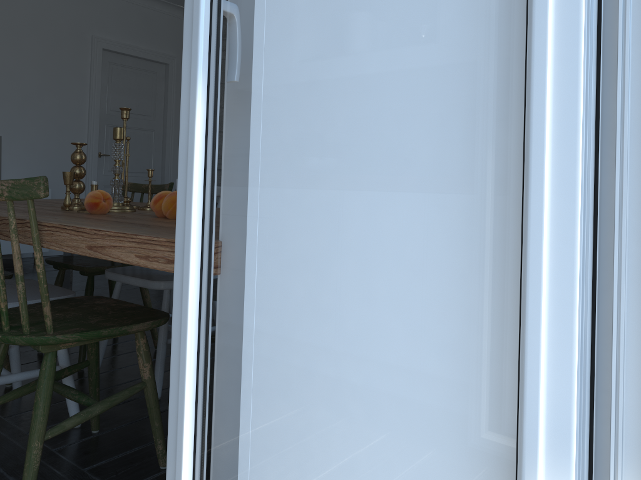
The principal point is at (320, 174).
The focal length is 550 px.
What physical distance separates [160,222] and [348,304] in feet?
49.8

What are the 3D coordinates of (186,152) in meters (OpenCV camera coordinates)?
(-0.20, -0.03, 0.81)

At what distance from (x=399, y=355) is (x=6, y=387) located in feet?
48.6

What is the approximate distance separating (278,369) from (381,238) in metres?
4.79

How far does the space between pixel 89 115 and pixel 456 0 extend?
1271cm

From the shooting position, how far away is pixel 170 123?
7084mm

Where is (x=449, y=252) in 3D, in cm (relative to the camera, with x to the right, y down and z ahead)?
(386, 236, 1655)

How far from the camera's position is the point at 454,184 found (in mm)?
16746

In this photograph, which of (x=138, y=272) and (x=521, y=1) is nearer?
(x=138, y=272)

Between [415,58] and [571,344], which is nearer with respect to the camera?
[571,344]

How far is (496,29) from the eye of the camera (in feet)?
53.1

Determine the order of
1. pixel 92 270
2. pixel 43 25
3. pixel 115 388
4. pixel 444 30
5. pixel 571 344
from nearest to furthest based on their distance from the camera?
pixel 571 344 → pixel 115 388 → pixel 92 270 → pixel 43 25 → pixel 444 30

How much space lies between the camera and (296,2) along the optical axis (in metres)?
15.7

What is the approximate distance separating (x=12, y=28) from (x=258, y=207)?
35.1 ft

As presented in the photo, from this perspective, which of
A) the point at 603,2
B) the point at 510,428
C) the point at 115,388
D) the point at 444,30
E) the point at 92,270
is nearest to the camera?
the point at 603,2

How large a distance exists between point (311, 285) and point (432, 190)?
15.3ft

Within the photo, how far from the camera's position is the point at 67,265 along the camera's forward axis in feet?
8.10

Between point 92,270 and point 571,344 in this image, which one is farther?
point 92,270

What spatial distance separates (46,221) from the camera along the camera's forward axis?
4.33ft

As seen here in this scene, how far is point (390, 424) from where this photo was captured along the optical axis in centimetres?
1513

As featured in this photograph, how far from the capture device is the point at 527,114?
505 mm

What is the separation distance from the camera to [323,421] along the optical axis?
586 inches

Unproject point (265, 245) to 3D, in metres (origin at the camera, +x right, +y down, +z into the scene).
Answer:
(-1.59, 2.04, 15.85)
